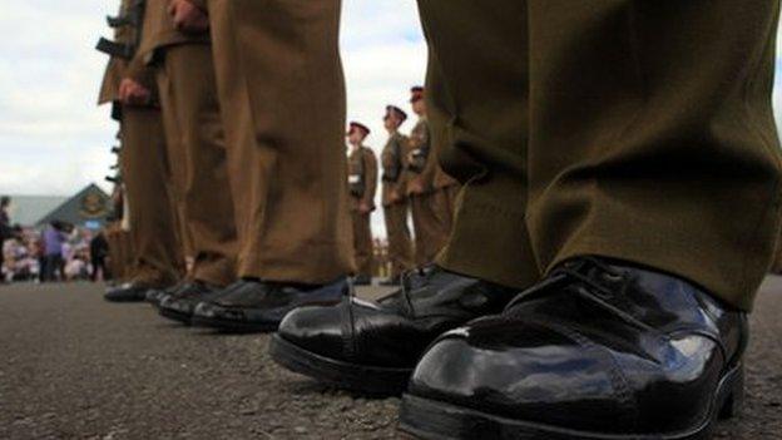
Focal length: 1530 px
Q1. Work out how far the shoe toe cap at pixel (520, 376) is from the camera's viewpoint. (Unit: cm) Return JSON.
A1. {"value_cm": 97}

